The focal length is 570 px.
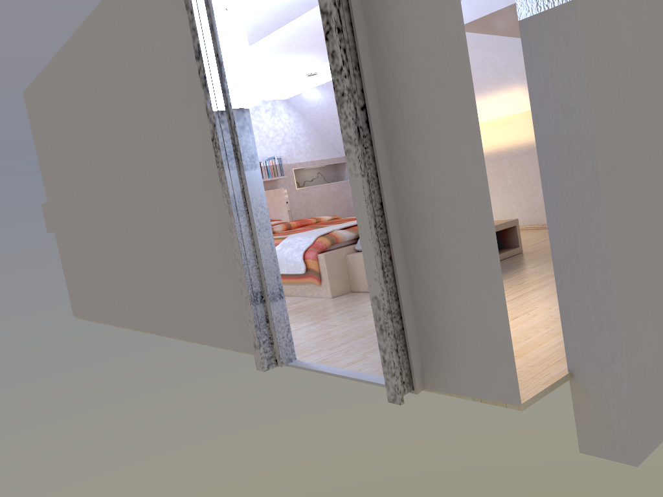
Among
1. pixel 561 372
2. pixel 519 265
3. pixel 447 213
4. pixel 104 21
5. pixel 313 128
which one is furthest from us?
pixel 313 128

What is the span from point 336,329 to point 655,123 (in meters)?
2.02

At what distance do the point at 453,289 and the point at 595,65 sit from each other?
91 cm

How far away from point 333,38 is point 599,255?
121 cm

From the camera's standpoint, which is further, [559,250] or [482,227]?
[559,250]

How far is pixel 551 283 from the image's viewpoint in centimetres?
369

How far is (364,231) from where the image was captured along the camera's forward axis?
2.12 meters

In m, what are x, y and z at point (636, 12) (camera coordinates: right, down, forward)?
(1.16, -0.90, 2.18)

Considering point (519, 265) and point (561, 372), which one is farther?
point (519, 265)

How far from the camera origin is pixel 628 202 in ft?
6.83

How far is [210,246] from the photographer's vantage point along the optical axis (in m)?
3.44

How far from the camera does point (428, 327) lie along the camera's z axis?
7.24 ft

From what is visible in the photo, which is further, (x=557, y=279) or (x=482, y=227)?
(x=557, y=279)

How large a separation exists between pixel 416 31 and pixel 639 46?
0.90 metres

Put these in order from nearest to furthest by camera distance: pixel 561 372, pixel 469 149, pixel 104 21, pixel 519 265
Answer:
pixel 469 149
pixel 561 372
pixel 104 21
pixel 519 265

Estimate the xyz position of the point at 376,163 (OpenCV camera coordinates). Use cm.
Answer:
(17, -32, 217)

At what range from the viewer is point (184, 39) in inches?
126

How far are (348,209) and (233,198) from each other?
5910 millimetres

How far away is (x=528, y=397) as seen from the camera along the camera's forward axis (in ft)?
6.61

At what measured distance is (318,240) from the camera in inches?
184

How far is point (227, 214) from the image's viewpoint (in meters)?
2.86

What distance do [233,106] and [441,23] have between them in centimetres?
124

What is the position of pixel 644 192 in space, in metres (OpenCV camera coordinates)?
(1.18, -0.21, 2.17)
